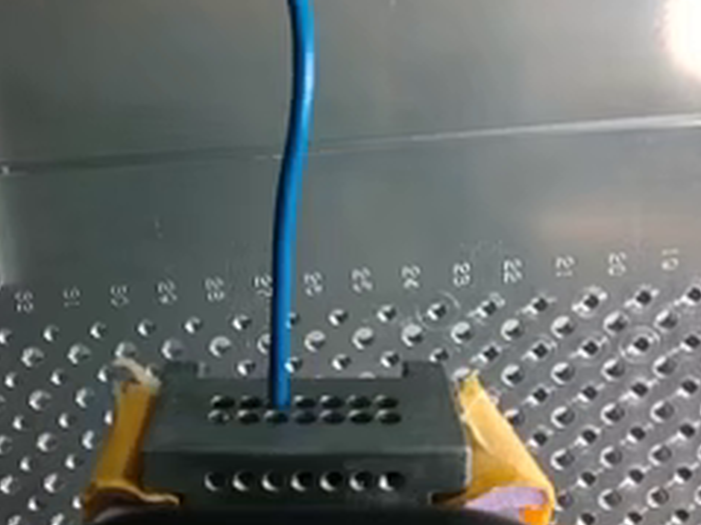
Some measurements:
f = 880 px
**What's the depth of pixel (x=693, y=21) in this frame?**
13.1in

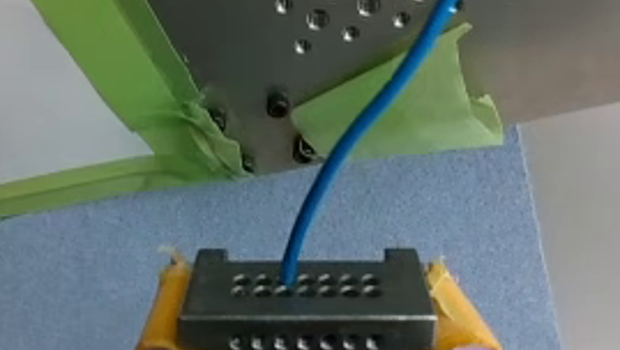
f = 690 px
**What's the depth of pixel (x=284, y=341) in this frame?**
4.2in

